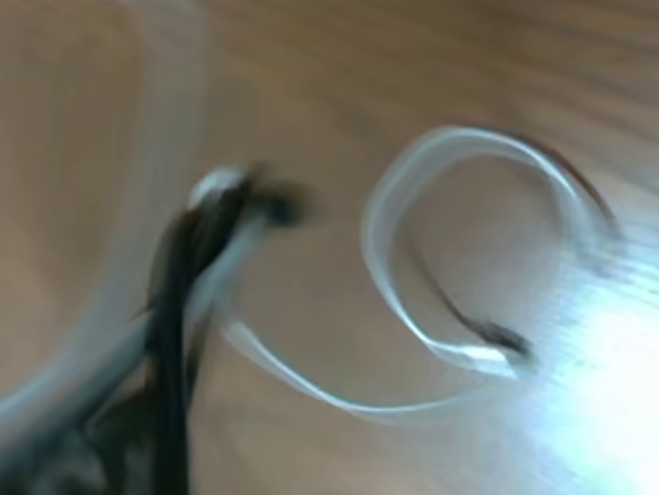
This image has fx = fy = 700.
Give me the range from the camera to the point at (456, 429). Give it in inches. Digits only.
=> 13.4
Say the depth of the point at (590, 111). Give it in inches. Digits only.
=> 10.0
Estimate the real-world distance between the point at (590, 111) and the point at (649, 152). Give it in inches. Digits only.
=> 1.0
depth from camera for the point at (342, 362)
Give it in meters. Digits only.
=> 0.381
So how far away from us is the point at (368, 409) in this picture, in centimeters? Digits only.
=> 37.8
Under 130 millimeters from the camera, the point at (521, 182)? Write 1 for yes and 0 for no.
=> 0
